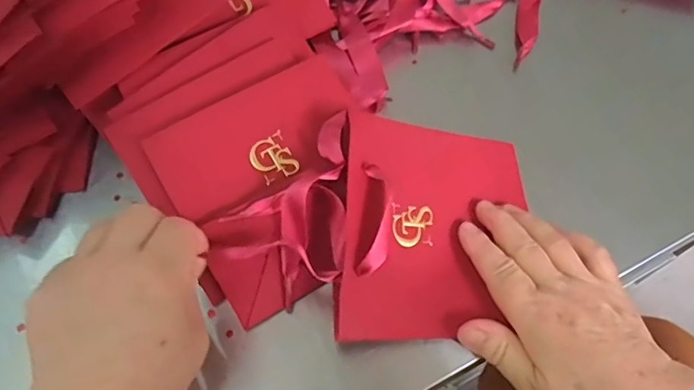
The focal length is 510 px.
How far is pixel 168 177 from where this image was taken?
0.329 metres

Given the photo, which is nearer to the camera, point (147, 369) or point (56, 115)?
point (147, 369)

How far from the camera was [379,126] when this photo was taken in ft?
1.070

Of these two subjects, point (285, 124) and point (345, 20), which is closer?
point (285, 124)

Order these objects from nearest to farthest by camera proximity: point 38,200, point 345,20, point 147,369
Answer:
1. point 147,369
2. point 38,200
3. point 345,20

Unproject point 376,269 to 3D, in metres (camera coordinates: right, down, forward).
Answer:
(0.018, 0.046, 0.310)

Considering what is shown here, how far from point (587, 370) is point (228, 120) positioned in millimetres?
271

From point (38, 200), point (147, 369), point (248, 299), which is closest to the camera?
point (147, 369)

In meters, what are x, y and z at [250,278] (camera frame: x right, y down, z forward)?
(-0.061, 0.053, 0.320)

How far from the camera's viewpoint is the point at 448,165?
34.8 cm

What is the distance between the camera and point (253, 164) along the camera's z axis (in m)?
0.340

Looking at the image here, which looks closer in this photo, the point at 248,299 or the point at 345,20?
the point at 248,299

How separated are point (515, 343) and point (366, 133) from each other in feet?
0.502

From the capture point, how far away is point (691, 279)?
44.37 inches

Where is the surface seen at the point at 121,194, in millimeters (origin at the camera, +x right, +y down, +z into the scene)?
(-167, 0, 374)

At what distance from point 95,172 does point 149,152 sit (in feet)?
0.268

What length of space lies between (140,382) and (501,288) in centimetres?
20.3

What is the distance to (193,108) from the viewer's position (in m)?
0.358

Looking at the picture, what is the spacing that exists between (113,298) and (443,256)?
0.197 meters

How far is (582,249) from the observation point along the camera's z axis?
32.0 cm

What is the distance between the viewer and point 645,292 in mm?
1130

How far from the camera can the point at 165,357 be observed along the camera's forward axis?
0.236 m

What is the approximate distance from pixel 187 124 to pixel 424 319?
0.205 meters
